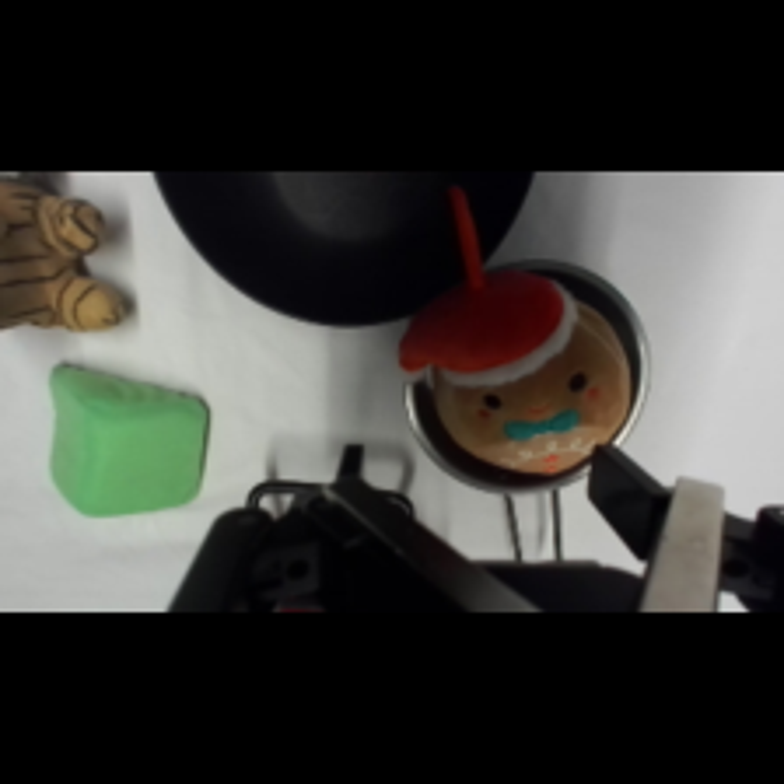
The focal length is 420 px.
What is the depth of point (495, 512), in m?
0.299
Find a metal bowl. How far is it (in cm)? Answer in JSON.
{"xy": [635, 337], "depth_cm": 21.8}
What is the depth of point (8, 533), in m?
0.308
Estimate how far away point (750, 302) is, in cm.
25.9
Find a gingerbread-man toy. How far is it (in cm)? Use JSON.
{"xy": [526, 383], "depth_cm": 17.5}
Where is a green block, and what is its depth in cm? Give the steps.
Location: (124, 439)
Endpoints: (129, 379), (129, 512)
Span in the image = 512 − 379 = 133 px
True span ≈ 8.3 cm
Distance = focal length × true span / span in the image = 420 × 8.3 / 133 = 26.2 cm
